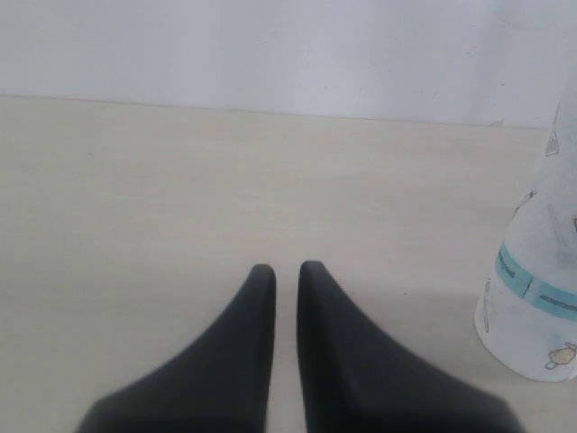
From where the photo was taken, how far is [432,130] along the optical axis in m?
0.67

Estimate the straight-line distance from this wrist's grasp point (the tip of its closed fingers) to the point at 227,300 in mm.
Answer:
253

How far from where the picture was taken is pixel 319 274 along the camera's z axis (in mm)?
107

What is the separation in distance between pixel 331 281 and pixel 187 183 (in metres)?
0.42

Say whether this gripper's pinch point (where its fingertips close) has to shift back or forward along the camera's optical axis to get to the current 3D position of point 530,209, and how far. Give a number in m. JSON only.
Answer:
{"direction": "forward", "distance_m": 0.165}

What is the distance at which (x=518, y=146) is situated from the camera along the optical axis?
2.097 feet

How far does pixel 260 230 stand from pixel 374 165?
0.20m

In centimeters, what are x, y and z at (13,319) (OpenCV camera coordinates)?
(-20.4, 9.2, 33.5)

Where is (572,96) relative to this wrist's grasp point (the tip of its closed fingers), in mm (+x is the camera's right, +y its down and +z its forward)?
(160, -89, 135)

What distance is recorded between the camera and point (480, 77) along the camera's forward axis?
65.4cm

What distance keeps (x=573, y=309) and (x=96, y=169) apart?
1.571 feet

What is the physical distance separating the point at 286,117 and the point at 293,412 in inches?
18.51

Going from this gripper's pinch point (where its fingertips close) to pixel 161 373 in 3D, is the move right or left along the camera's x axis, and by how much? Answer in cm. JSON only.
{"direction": "left", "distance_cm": 1.9}

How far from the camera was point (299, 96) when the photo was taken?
0.68 meters

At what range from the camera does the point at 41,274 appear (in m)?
0.38

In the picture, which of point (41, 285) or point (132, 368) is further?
point (41, 285)

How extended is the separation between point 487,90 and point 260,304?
0.67 m

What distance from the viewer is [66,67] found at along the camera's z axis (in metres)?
0.67

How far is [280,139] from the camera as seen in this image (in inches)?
24.22

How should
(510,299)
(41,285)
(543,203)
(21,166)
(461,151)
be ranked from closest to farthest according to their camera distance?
(543,203) < (510,299) < (41,285) < (21,166) < (461,151)

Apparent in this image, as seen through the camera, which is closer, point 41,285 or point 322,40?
point 41,285

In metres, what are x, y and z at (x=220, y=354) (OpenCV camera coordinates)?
(-0.011, 0.025, 0.071)

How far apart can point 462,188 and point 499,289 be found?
0.783 feet

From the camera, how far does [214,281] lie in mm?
378

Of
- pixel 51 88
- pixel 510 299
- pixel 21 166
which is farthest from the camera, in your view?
pixel 51 88

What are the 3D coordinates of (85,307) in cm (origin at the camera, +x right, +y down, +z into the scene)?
(-15.7, 8.6, 34.9)
